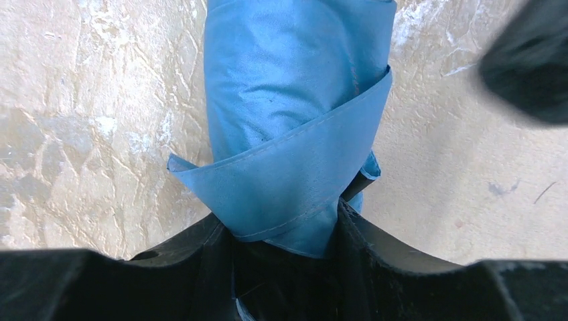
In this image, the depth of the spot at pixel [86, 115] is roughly 13.3 centimeters.
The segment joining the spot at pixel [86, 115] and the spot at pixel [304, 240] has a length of 11.5 centimeters.
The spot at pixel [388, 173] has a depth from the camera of 15.5 centimeters.
